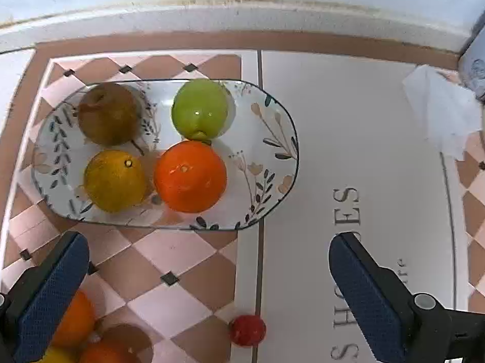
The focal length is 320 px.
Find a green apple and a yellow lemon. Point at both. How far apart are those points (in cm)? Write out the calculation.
Green apple: pixel (199, 112), depth ≈ 28.9 cm
Yellow lemon: pixel (114, 182), depth ≈ 26.7 cm
Gap across the image ≈ 9.7 cm
Depth gap = 28.9 - 26.7 = 2.2 cm
Straight-line distance = √(gap across the image² + depth gap²) = √(9.7² + 2.2²) = 9.9 cm
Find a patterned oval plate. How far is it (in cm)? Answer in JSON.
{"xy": [256, 147], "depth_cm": 31.7}
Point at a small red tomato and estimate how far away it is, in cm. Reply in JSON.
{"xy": [248, 329], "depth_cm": 23.4}
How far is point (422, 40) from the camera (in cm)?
36.0
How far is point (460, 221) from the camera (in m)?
0.270
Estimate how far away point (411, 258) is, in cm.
26.3
